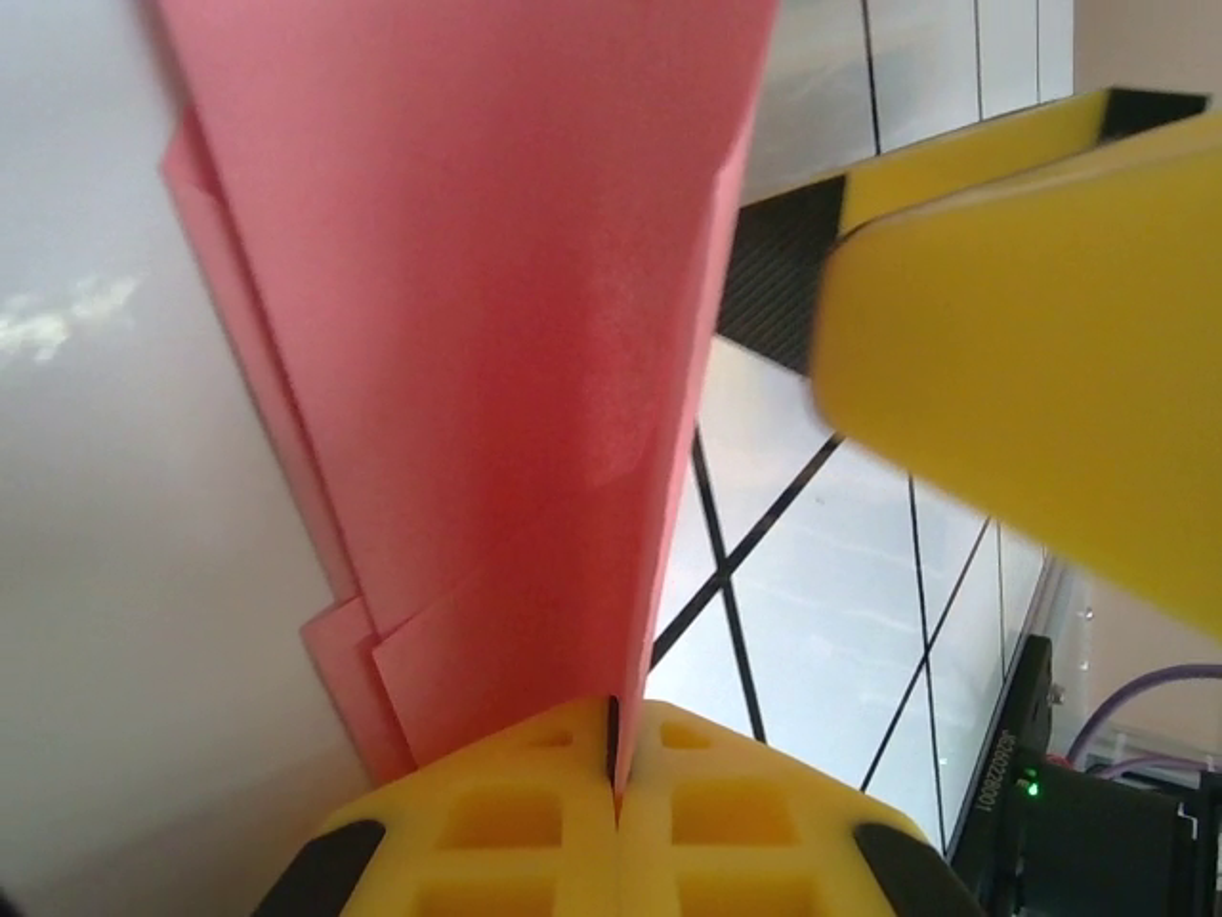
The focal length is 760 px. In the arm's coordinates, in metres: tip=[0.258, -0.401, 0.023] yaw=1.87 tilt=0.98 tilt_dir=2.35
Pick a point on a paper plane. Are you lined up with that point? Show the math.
Paper plane: at (497, 325)
Going straight down, the gripper lands at: (539, 712)
Error right in the picture: about -0.014 m
Error up in the picture: about 0.050 m
Picture right, in the arm's axes = (cos(yaw), sin(yaw)) = (cos(1.87), sin(1.87)) = (-0.295, 0.956)
Picture up, in the arm's axes = (-sin(yaw), cos(yaw)) = (-0.956, -0.295)
Move = error right * picture right + error up * picture up = -0.014 * (-0.295, 0.956) + 0.050 * (-0.956, -0.295) = (-0.044, -0.028) m
Goal = tip + move = (0.258, -0.401) + (-0.044, -0.028) = (0.214, -0.429) m
Distance to move = sqrt((-0.044)^2 + (-0.028)^2) = 0.052 m
Lined up (within 0.02 m)? 0.052 >= 0.02, so no
